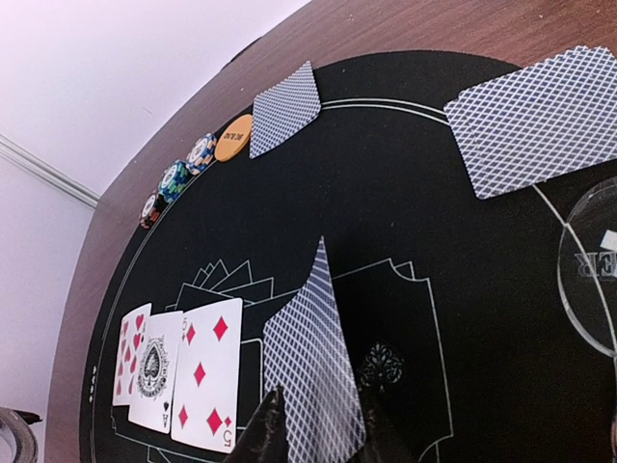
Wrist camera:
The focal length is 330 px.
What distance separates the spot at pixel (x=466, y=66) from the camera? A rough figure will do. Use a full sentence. The spot at pixel (x=466, y=66) is at a depth of 6 in.
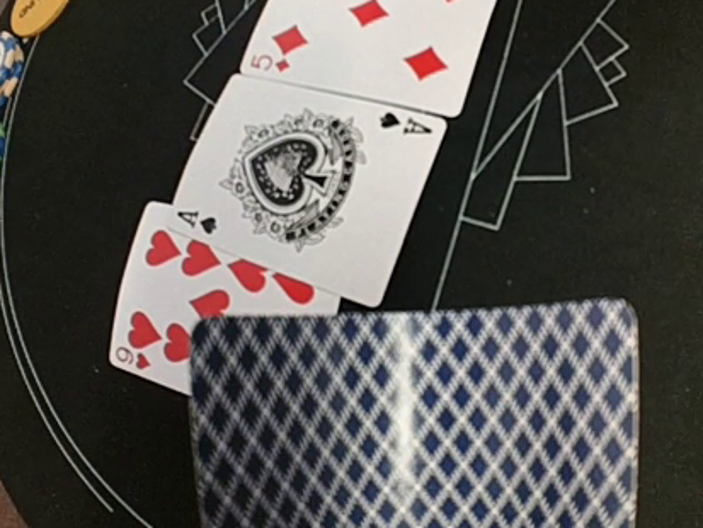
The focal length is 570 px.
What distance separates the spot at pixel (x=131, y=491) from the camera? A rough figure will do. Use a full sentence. The spot at pixel (x=131, y=491) is at a depth of 7 in.
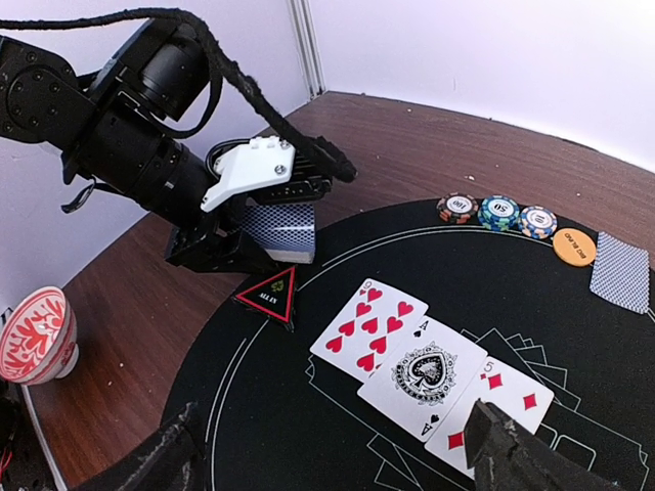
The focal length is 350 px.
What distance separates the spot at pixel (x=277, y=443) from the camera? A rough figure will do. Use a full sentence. The spot at pixel (x=277, y=443) is at a depth of 8 in.
